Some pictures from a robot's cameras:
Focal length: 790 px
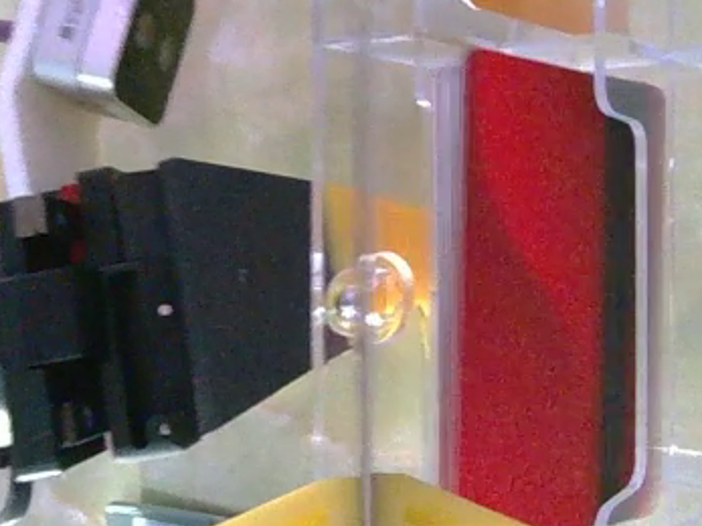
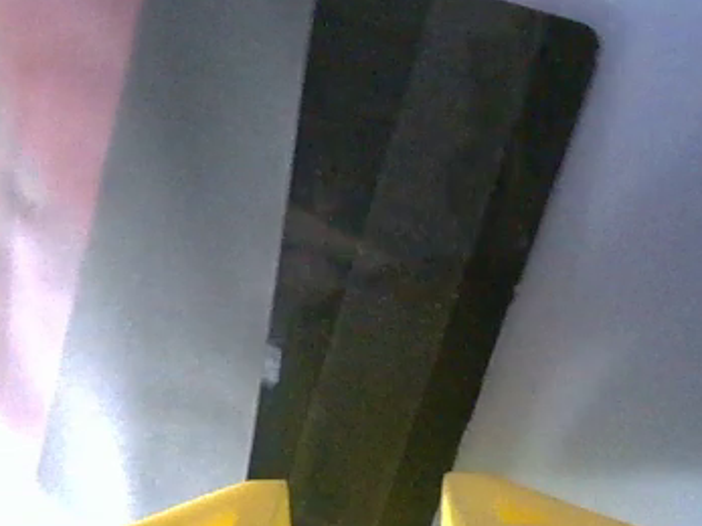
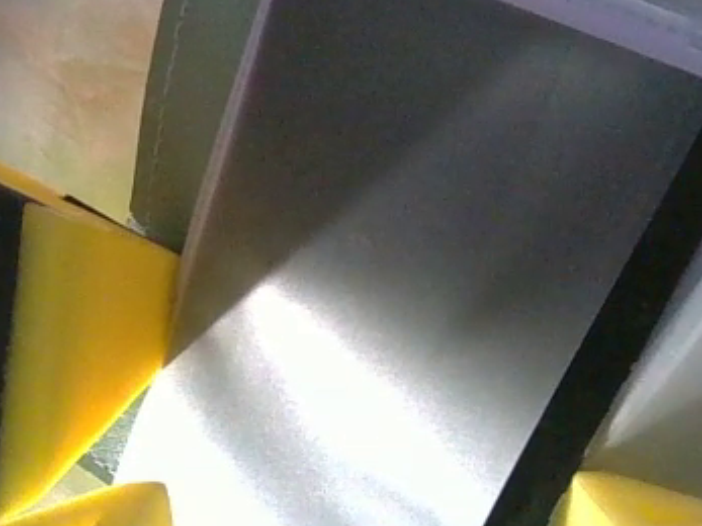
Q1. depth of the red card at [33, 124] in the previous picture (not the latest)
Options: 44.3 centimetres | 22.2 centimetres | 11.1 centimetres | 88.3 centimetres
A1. 11.1 centimetres

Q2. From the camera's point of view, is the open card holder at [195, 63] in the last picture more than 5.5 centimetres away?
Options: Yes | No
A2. Yes

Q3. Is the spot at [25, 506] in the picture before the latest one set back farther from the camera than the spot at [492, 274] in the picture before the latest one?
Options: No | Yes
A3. Yes

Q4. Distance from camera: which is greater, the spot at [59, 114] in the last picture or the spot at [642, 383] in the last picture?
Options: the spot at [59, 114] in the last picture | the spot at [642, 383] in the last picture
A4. the spot at [59, 114] in the last picture

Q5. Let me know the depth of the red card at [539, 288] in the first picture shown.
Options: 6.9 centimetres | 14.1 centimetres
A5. 14.1 centimetres

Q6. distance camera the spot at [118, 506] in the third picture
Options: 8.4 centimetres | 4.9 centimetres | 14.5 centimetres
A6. 8.4 centimetres

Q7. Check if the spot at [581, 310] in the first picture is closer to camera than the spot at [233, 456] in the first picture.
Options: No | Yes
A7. Yes

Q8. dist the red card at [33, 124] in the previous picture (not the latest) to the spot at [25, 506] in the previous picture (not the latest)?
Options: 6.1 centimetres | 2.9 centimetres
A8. 6.1 centimetres

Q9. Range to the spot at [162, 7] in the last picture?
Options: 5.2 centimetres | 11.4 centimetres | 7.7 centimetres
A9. 11.4 centimetres

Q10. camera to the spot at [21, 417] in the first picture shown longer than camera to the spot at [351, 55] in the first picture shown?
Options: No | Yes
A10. No

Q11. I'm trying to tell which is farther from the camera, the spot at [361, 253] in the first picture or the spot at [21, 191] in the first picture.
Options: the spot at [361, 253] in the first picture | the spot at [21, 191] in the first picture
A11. the spot at [21, 191] in the first picture

